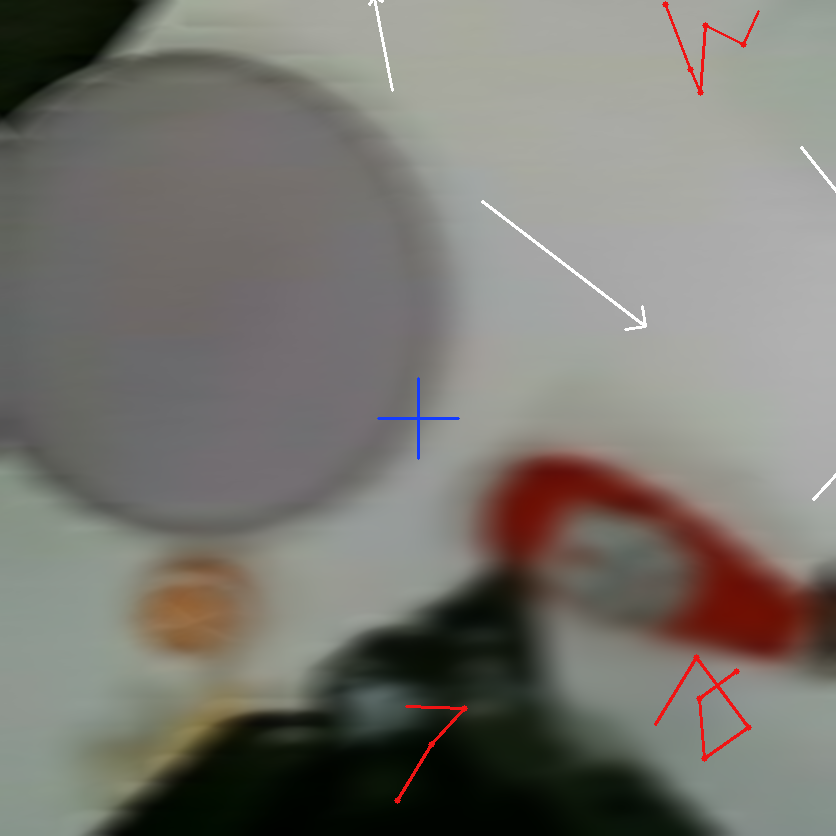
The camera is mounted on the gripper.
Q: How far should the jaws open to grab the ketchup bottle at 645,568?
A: Somewhere near 6.6 cm.
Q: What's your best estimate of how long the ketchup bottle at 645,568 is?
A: 17.6 cm.
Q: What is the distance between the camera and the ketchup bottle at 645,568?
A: About 54.2 cm.
